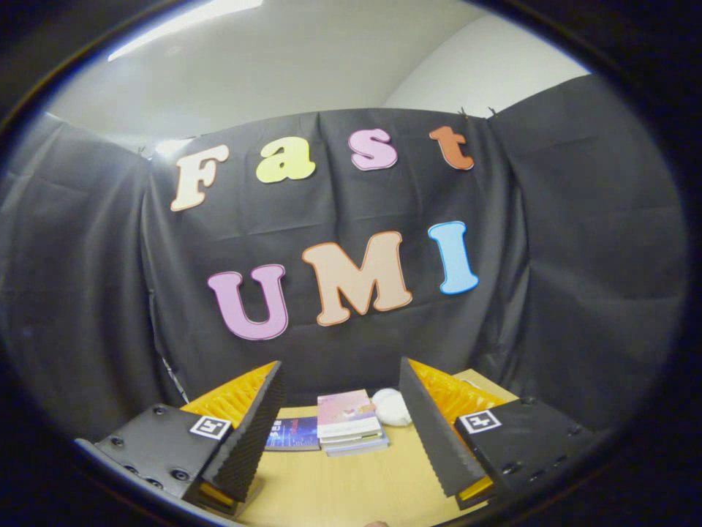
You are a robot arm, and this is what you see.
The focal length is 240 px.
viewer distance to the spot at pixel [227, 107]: 183 centimetres
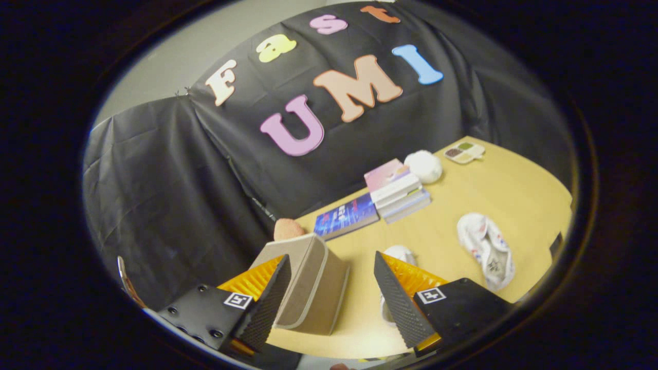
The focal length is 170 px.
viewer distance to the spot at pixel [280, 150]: 85 centimetres
